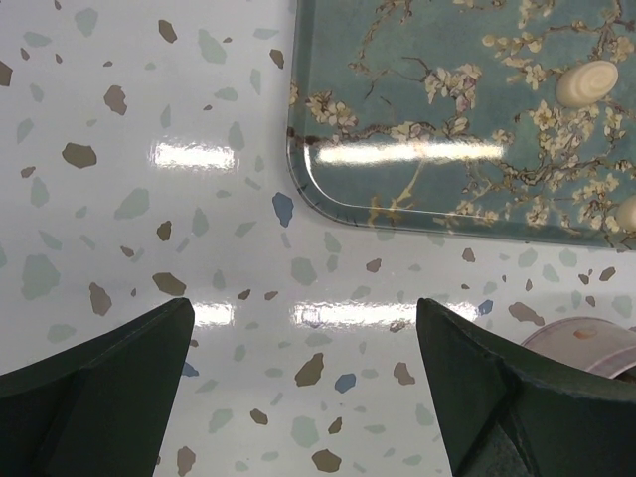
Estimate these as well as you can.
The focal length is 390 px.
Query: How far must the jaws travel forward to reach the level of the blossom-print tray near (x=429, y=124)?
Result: 14 cm
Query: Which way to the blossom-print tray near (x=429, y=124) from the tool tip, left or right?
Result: Right
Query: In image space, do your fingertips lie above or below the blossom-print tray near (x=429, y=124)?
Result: Below
